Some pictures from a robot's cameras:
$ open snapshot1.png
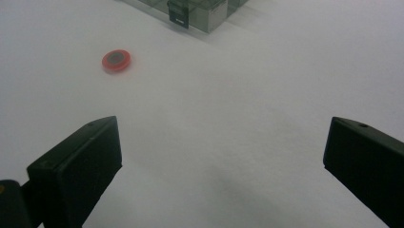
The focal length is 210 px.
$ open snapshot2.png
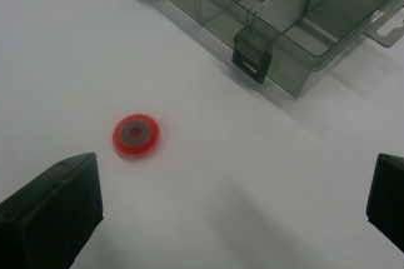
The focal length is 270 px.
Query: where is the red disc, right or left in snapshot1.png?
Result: left
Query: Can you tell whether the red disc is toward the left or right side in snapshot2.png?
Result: left
